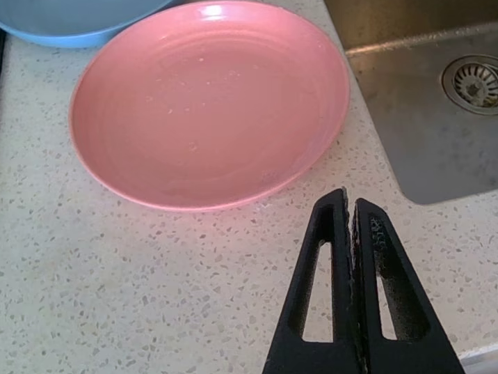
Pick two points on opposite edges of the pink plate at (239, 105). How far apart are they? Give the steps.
Actual size ≈ 20.6 cm
Opposite edges: (70, 105), (348, 105)
Apparent size = 348 − 70 = 278 px
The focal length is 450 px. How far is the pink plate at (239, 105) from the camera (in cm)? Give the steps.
Depth = focal length × actual size ÷ apparent size = 450 × 20.6 ÷ 278 = 33.3 cm
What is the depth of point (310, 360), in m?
0.083
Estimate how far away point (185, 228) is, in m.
0.311
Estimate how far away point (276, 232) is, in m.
0.306
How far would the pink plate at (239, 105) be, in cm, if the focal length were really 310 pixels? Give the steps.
Depth = focal length × actual size ÷ apparent size = 310 × 20.6 ÷ 278 = 23.0 cm
